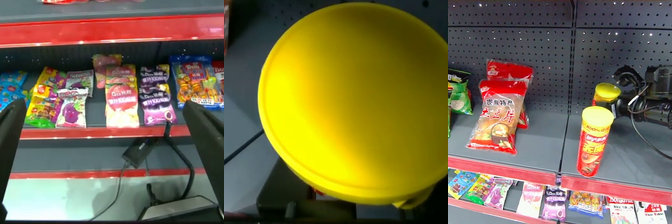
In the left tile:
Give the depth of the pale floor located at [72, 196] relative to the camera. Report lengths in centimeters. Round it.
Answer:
It's 104 cm away.
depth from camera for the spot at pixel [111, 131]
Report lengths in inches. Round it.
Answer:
Roughly 28 in from the viewpoint.
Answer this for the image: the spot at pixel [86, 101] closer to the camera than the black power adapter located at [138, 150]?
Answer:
Yes
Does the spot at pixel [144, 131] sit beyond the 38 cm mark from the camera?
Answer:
Yes
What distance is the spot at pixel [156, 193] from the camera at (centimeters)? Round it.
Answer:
108 cm from the camera.
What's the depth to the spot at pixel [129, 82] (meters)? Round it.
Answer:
The depth is 0.76 m.
